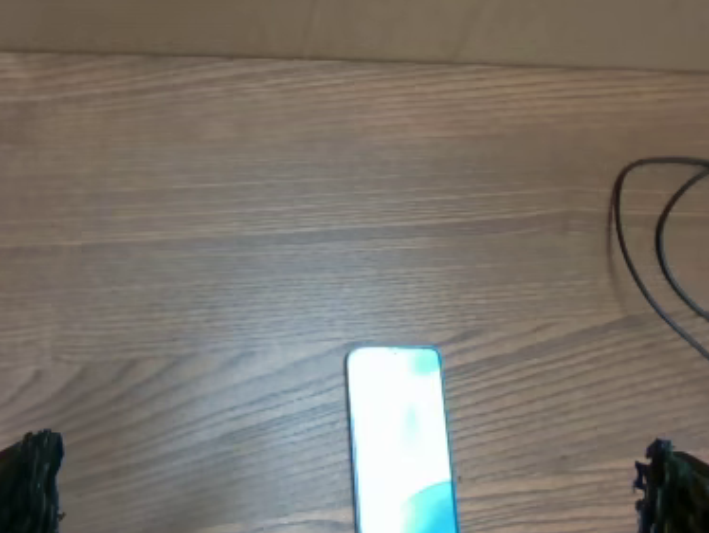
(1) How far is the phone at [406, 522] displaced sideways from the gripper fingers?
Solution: 3.7 cm right.
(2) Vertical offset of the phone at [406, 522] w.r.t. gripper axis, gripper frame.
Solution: 29.4 cm down.
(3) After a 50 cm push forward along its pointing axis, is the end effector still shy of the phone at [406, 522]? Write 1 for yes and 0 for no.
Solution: 0
